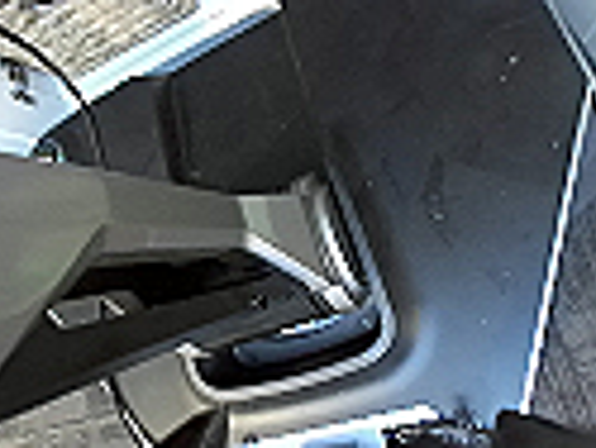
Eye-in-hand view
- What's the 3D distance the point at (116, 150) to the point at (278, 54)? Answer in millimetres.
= 242
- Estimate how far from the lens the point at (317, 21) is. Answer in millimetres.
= 463
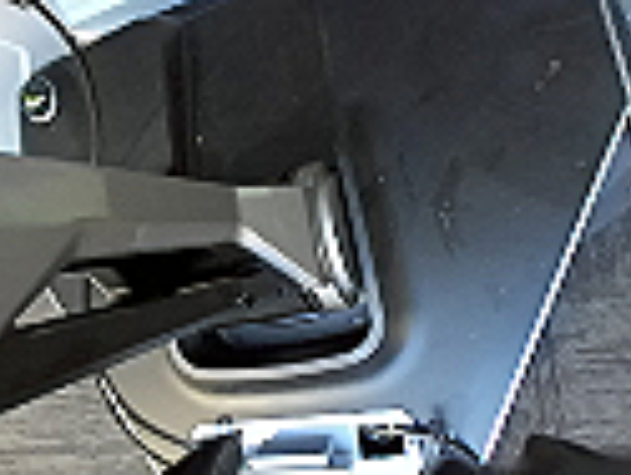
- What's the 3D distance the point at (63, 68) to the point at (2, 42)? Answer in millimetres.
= 213
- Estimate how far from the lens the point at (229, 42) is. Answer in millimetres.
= 527
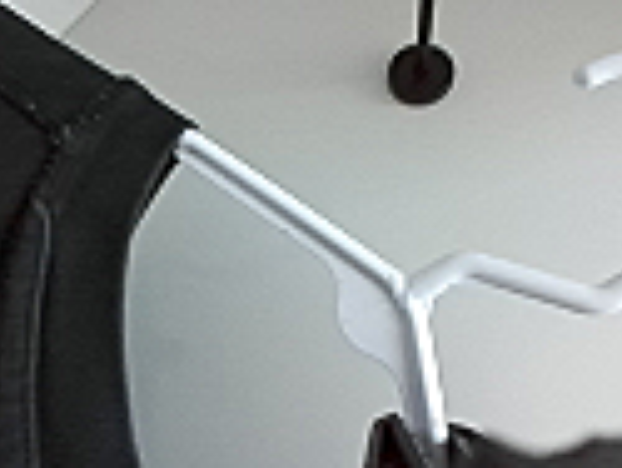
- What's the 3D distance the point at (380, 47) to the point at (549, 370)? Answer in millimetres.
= 222
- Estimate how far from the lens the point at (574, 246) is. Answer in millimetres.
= 247
